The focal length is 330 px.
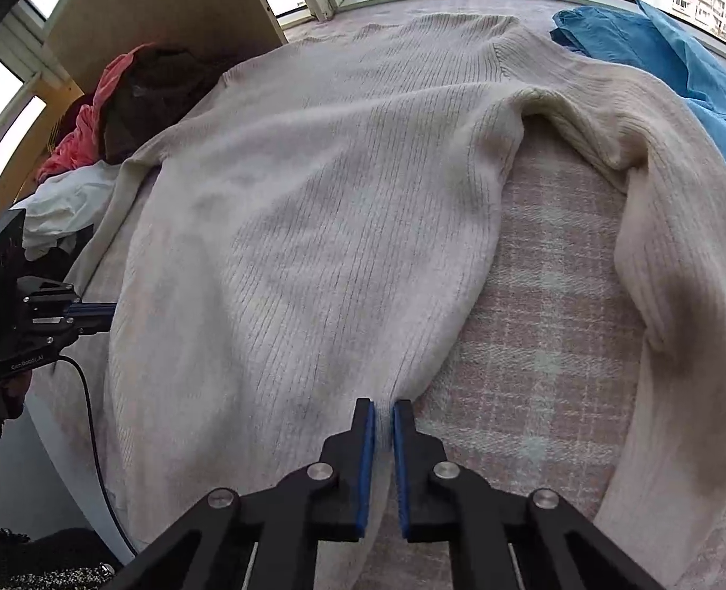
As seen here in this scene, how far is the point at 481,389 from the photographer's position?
0.430 feet

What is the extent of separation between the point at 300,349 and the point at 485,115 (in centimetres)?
15.5

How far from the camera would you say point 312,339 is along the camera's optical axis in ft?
0.462

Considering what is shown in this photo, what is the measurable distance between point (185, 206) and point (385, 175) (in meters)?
0.161

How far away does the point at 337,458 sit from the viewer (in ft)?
0.270

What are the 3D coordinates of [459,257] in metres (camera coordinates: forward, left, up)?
(0.139, -0.043, 0.017)

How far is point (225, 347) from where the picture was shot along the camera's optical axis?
15.4 centimetres

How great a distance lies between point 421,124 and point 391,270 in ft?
0.309

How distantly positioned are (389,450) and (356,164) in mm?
149

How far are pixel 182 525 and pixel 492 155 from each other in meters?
0.196

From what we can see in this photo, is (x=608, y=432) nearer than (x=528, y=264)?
Yes

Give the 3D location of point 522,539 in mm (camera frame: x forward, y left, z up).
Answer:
(55, -38, -58)

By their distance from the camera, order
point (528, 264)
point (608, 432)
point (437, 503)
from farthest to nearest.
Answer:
point (528, 264) → point (608, 432) → point (437, 503)

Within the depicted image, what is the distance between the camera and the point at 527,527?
0.178 ft

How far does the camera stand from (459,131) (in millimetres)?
157

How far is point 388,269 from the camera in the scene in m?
0.147

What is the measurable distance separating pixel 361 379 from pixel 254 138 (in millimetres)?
208

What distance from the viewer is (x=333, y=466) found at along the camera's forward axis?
0.079 meters

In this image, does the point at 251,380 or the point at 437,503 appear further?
the point at 251,380

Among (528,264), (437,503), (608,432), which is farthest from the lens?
(528,264)

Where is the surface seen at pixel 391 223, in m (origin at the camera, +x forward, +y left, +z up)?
(0.155, -0.013, 0.035)

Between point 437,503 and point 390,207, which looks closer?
point 437,503

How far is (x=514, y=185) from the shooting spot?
16.2 cm
